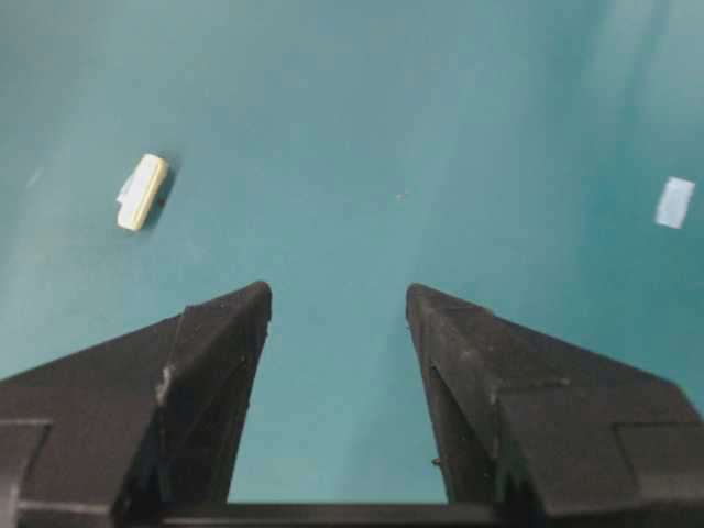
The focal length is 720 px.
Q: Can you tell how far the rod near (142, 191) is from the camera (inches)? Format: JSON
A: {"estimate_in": 8.6}
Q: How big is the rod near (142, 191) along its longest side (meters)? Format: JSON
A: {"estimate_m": 0.025}
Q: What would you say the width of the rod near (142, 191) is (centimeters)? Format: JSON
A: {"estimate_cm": 1.4}
